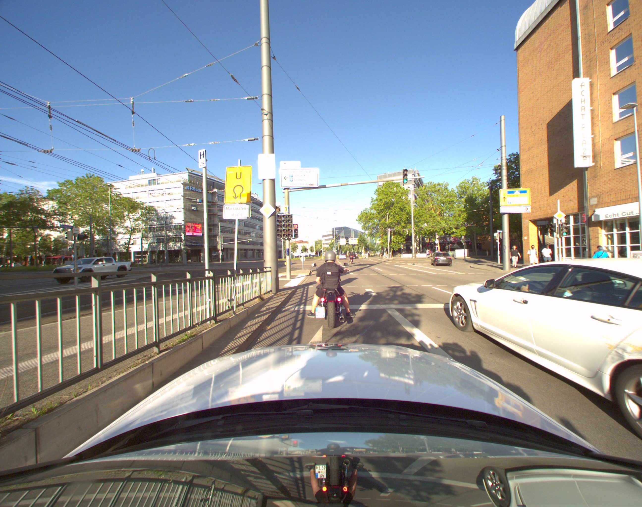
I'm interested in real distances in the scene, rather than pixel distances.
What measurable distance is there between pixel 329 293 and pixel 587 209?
68.6ft

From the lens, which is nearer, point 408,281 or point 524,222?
point 408,281

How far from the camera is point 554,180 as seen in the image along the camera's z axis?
18486mm

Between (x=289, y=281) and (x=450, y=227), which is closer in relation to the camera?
(x=289, y=281)

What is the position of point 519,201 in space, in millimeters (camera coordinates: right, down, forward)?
(14403, -3683, 17861)

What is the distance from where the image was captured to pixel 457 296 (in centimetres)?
475

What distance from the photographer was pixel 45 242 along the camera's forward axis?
69.5 meters

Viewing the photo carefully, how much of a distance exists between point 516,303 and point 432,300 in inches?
174

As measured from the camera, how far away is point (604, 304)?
226cm

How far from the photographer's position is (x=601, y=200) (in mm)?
15271

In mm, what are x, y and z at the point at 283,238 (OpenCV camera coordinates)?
(-2427, -808, 14044)

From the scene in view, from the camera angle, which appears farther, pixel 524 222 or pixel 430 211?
pixel 430 211

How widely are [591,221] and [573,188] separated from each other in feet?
9.03

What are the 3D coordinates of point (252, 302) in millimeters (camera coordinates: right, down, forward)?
(-1777, 1207, 5815)

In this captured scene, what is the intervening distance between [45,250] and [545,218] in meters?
111

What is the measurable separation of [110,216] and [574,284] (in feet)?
231

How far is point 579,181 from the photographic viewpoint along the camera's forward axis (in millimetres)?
16669

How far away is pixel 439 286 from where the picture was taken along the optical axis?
34.8ft

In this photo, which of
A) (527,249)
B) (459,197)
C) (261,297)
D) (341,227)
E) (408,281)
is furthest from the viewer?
(459,197)

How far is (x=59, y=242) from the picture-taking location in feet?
238

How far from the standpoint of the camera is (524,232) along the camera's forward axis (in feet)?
70.2

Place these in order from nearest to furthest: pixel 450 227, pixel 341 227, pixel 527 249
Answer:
pixel 527 249 < pixel 341 227 < pixel 450 227

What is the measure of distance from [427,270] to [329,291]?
16802mm
